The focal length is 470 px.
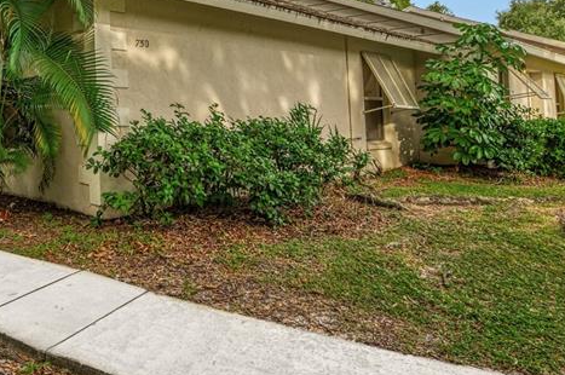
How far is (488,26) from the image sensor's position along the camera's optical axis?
33.4 feet

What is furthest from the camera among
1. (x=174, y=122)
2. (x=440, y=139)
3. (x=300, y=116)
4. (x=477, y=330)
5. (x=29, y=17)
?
(x=440, y=139)

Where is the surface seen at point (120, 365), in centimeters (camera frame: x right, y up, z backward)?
(-90, -96, -256)

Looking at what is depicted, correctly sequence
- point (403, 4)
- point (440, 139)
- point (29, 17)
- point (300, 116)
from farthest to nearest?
point (403, 4) → point (440, 139) → point (300, 116) → point (29, 17)

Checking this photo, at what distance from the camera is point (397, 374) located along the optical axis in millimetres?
2977

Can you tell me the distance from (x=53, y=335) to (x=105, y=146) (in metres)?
3.15

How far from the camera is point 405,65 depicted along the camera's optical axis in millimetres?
11694

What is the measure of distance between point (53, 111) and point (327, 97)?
17.0 ft

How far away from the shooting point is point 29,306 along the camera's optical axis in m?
3.11

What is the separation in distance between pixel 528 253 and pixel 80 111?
4595 millimetres

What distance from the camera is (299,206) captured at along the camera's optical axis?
617cm

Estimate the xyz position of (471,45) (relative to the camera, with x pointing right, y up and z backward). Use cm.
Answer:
(344, 286, -1019)

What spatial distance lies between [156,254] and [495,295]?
2.75 m

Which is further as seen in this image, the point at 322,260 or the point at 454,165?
the point at 454,165

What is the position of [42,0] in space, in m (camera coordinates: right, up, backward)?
(-2.86, 2.24, -4.87)

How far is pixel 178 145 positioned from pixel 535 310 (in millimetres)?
3252

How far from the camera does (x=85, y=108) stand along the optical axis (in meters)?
4.60

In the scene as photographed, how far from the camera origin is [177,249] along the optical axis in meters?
4.73

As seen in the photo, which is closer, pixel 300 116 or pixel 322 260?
pixel 322 260

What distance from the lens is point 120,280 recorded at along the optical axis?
384cm

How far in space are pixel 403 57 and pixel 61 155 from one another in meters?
8.39

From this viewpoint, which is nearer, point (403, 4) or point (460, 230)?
point (460, 230)

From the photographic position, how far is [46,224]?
17.4ft
